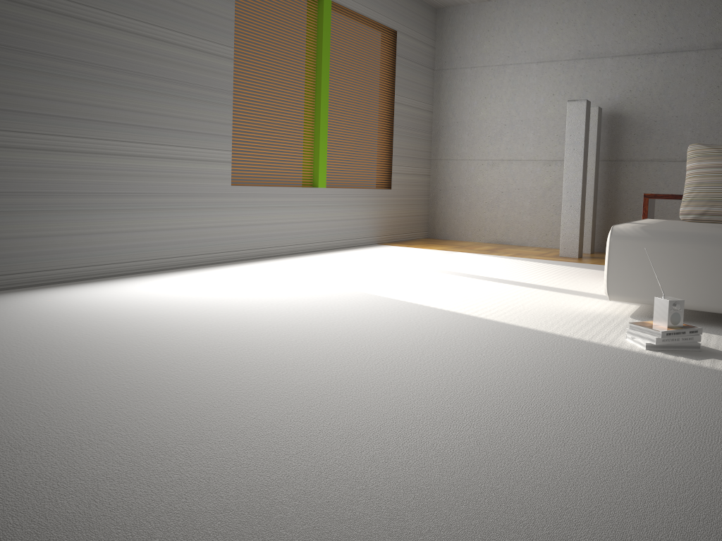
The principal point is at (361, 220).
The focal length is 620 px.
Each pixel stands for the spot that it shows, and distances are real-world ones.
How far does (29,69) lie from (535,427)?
3567mm

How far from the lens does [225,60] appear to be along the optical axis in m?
5.21

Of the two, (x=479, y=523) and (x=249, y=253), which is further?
(x=249, y=253)

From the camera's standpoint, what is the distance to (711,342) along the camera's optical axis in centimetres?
303

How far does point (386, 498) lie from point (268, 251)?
4.51 metres

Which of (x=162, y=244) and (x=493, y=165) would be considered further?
(x=493, y=165)

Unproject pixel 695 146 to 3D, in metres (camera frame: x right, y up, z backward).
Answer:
(2.58, 0.57, -4.80)

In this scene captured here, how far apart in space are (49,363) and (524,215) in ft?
21.3

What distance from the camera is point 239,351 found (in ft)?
8.54

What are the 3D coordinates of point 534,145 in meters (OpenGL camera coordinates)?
(2.18, 0.95, -7.83)

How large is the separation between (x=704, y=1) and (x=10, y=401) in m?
7.47

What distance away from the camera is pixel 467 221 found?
8.35m

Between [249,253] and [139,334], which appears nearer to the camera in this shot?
[139,334]

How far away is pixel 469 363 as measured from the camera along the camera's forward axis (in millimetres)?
2530

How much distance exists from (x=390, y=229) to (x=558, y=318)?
4.35 metres

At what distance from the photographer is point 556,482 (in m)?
1.53

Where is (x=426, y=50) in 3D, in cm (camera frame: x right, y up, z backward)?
(87, 227, -829)

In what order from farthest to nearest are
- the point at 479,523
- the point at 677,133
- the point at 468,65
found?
the point at 468,65
the point at 677,133
the point at 479,523

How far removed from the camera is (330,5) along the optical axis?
641 centimetres

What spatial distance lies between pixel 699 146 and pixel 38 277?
4.79 m

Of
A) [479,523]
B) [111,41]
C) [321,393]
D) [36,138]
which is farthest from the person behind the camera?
[111,41]

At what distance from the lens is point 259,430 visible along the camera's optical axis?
1.78m

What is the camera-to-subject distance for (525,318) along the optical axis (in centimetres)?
347
